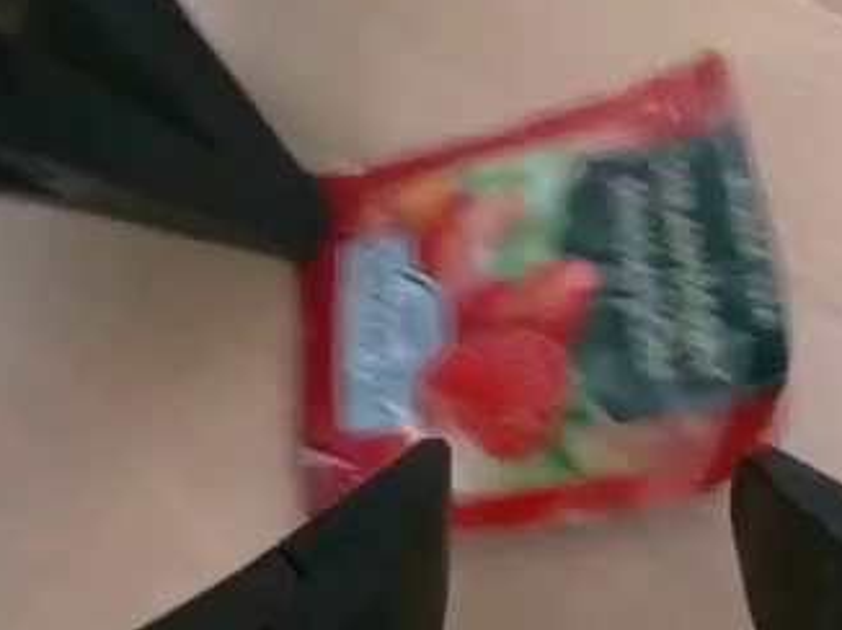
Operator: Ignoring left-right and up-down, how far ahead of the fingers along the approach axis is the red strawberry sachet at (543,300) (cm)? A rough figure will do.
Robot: ~3cm
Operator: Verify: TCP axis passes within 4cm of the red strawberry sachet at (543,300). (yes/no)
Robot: yes
